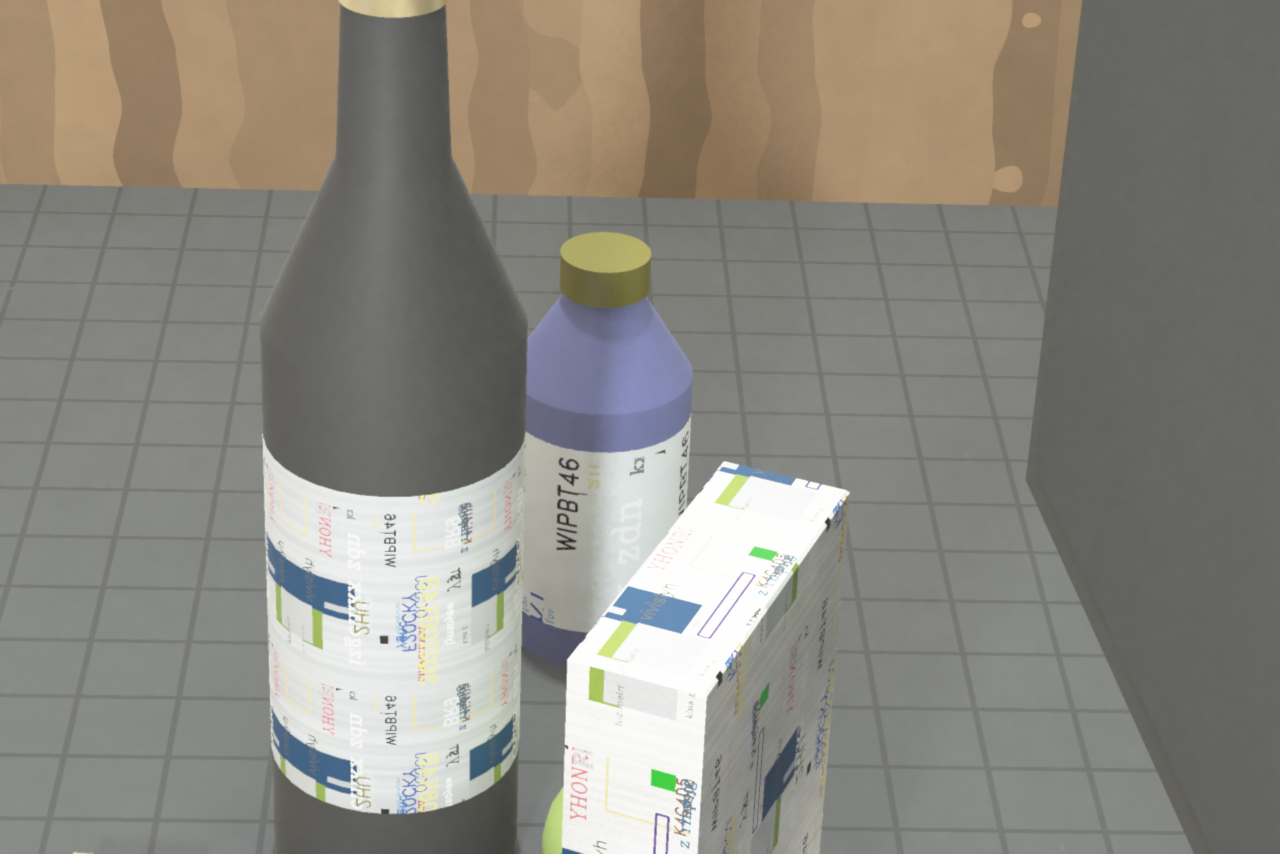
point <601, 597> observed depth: 1019mm
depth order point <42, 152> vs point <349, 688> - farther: Point <42, 152>
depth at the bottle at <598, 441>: 988mm
